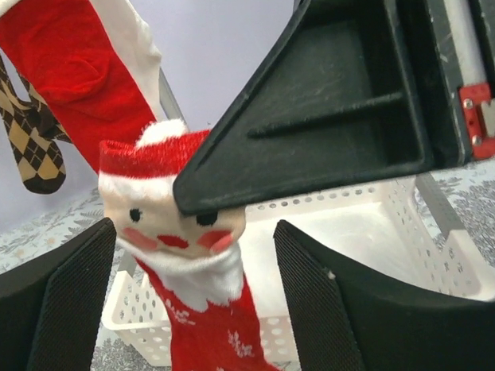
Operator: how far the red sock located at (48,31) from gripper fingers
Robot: approx. 21.6cm
